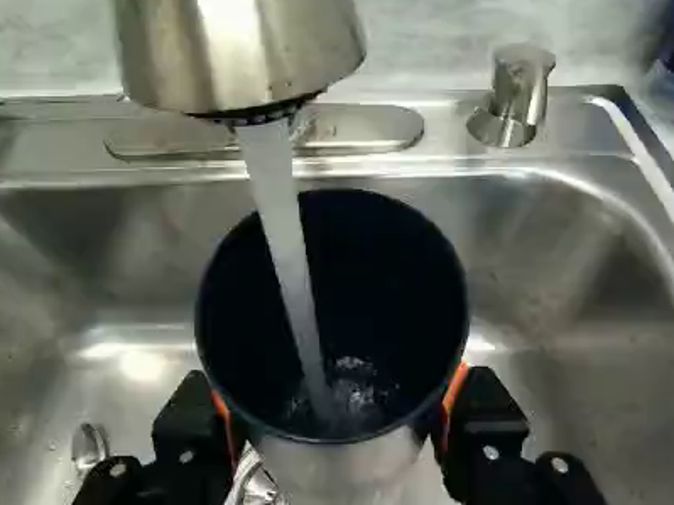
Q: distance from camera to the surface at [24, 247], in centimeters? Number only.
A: 32.7
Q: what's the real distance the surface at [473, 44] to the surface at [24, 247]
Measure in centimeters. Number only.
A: 40.8
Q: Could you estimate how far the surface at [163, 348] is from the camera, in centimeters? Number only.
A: 40.4
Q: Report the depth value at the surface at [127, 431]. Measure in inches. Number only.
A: 14.5
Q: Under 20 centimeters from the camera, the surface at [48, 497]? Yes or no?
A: no
